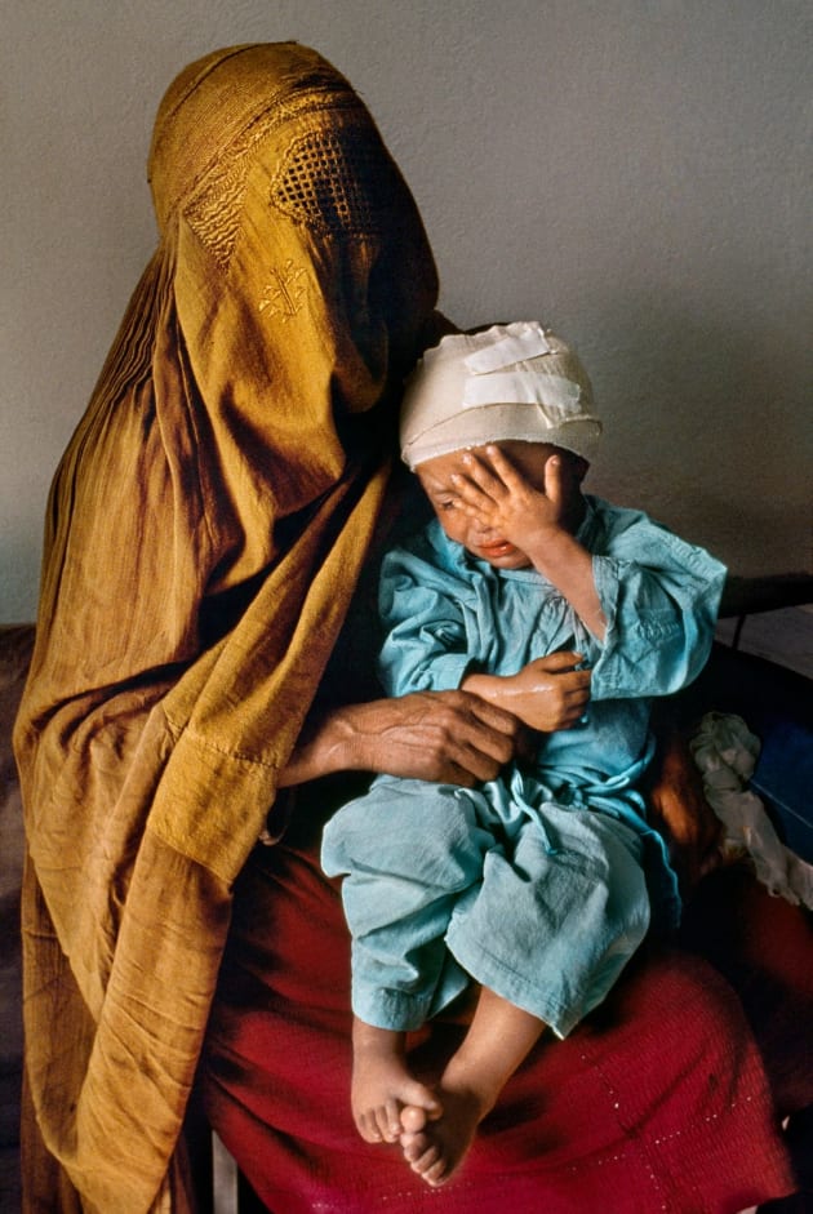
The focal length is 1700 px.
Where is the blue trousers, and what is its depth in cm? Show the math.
Position in the image: (481, 901)
Endpoints: (324, 870), (647, 919)
Apparent size = √((647 − 324)² + (919 − 870)²) = 327 px
True size ≈ 28.2 cm
Depth = focal length × true size ÷ apparent size = 1700 × 28.2 ÷ 327 = 146.6 cm
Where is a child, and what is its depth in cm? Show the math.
Position in the image: (555, 806)
Endpoints: (445, 1181), (555, 342)
Apparent size = √((555 − 445)² + (1181 − 342)²) = 846 px
True size ≈ 75.9 cm
Depth = focal length × true size ÷ apparent size = 1700 × 75.9 ÷ 846 = 152.5 cm
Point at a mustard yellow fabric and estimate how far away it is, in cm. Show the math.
Position in the image: (196, 586)
Endpoints: (70, 1209), (314, 53)
Apparent size = √((314 − 70)² + (1209 − 53)²) = 1181 px
True size ≈ 108.5 cm
Depth = focal length × true size ÷ apparent size = 1700 × 108.5 ÷ 1181 = 156.2 cm
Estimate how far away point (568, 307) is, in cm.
195.0
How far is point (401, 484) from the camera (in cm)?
162.4
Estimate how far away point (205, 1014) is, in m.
1.536
